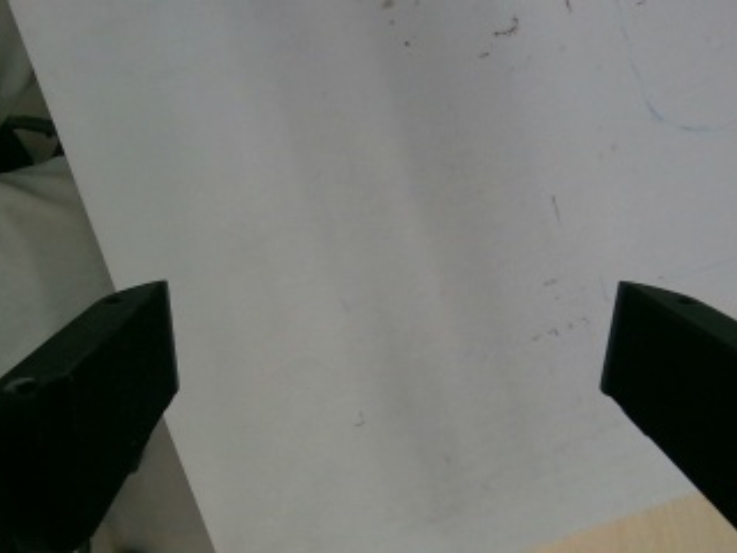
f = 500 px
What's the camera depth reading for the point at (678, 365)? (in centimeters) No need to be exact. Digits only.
8

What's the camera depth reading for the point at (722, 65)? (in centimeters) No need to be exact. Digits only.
28

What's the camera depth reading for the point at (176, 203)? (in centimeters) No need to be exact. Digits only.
26

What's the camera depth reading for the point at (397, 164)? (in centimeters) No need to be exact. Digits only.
27

